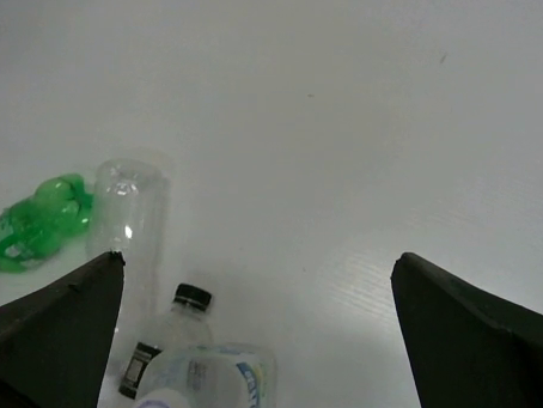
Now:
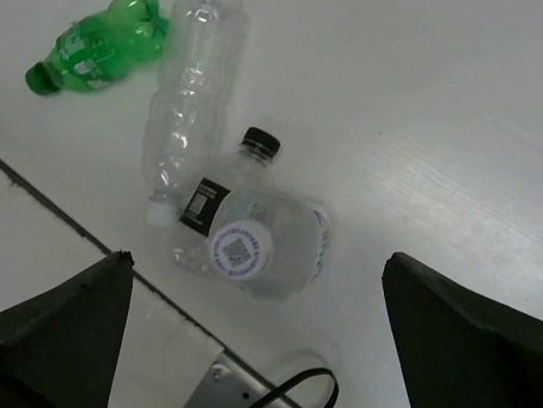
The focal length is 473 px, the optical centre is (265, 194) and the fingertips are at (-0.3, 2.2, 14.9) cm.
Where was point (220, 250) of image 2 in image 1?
out of view
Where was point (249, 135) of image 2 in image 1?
[179, 292]
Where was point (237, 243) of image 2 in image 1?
out of view
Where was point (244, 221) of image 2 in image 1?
[159, 391]
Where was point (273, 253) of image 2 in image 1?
out of view
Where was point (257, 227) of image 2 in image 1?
[172, 395]
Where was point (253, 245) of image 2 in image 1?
out of view
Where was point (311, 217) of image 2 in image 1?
[233, 371]
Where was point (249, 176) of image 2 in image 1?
[183, 334]
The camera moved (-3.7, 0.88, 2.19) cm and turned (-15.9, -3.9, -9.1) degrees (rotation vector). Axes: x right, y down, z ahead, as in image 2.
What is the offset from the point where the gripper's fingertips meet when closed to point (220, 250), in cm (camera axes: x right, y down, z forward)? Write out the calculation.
Match in image 1: out of view, so can't triangulate
Depth by eye ~ 23.6 cm
Right of the camera = (x - centre x) * depth / focal length = (220 - 265) * 23.6 / 473 = -2.2 cm
Down from the camera = (y - centre y) * depth / focal length = (250 - 194) * 23.6 / 473 = 2.8 cm
From the fingertips = (right, down, depth) - fingertips = (-2.2, 2.8, 23.6) - (-0.3, 2.2, 14.9) = (-1.9, 0.6, 8.7) cm
Is that point where the fingertips would close? no
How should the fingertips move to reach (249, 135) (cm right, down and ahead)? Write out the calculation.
Match in image 1: (179, 292)
Lens distortion: small
Corrected for the turn = (179, 292) rotated by (15.9, 3.9, 9.1) degrees = (209, 148)
Shift in x = 209 - 249 = -40 px
Pixels from centre = 209 - 265 = -56 px
Depth = (focal length * move right - pixels from centre * move ahead) / shift = (473 * (-3.7) - (-56) * 2.19) / (-40) = (-1750.1 - (-122.64)) / (-40) = -1627.46 / (-40) = 40.7 cm
Right of the camera = (x - centre x) * depth / focal length = (249 - 265) * 40.7 / 473 = -1.4 cm
Down from the camera = (y - centre y) * depth / focal length = (135 - 194) * 40.7 / 473 = -5.1 cm
From the fingertips = (right, down, depth) - fingertips = (-1.4, -5.1, 40.7) - (-0.3, 2.2, 14.9) = (-1.1, -7.3, 25.8) cm
Is that point where the fingertips would close? no
